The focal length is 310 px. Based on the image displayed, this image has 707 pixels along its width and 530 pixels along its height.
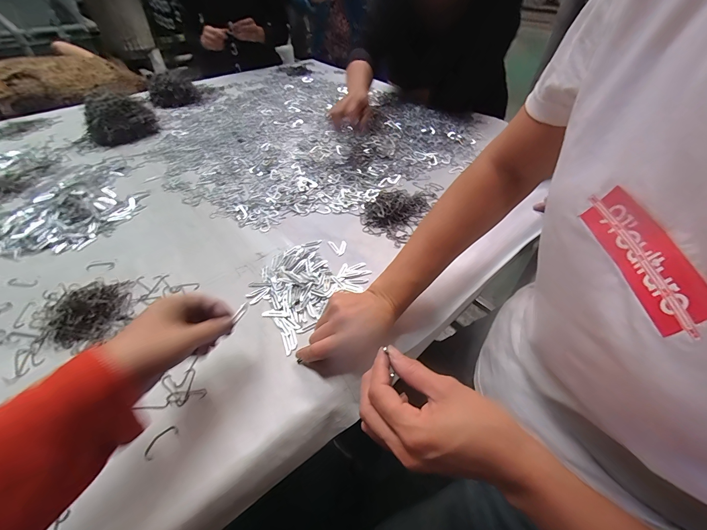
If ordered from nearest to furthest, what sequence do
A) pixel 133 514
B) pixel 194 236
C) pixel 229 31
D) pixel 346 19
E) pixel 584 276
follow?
1. pixel 584 276
2. pixel 133 514
3. pixel 194 236
4. pixel 229 31
5. pixel 346 19

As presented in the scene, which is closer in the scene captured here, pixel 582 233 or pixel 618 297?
pixel 618 297

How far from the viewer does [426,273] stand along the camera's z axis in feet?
1.21

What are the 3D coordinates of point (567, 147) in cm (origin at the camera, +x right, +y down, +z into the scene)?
(14.2, -7.8, 20.7)

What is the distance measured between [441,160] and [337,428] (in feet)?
2.00

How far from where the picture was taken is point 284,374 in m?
0.36

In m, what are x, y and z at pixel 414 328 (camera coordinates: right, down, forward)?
(0.080, 0.083, 0.409)

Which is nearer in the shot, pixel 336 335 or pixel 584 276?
pixel 584 276

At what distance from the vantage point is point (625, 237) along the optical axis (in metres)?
0.17

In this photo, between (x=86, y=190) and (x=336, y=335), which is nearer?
(x=336, y=335)

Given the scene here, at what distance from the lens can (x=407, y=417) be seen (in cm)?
21.5

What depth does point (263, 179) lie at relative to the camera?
26.22 inches

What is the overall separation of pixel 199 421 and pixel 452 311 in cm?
32.7

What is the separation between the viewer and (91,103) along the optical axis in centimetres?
73.5

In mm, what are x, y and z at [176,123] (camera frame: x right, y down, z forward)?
(-494, -394, 870)

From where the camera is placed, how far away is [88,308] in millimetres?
390

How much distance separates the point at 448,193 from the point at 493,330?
0.19m

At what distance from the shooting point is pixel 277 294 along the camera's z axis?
0.43m

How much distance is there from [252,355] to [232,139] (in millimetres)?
633

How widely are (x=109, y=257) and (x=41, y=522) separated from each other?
0.38 m

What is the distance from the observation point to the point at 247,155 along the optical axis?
2.420 ft

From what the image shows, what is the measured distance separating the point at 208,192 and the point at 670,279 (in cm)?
67.2

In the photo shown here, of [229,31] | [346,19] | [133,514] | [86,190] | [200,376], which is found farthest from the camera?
[346,19]
